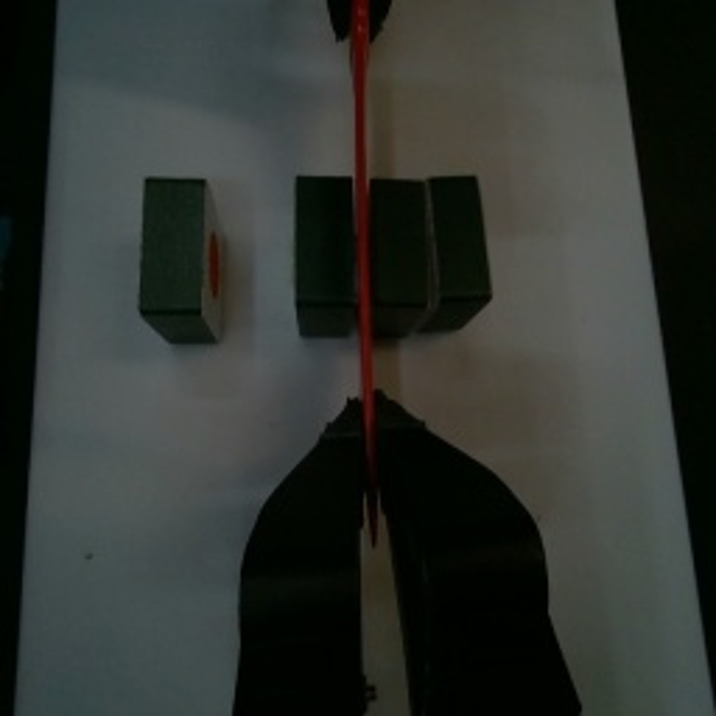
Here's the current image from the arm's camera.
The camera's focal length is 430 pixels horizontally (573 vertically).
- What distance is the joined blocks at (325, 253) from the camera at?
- Approximately 13.1cm.
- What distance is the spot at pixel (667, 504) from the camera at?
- Approximately 16.3cm.
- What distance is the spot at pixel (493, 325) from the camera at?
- Approximately 16.9cm.
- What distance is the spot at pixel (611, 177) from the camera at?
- Approximately 18.5cm.
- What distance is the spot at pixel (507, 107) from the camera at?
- Approximately 18.6cm.
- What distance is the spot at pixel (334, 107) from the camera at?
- Approximately 17.9cm.
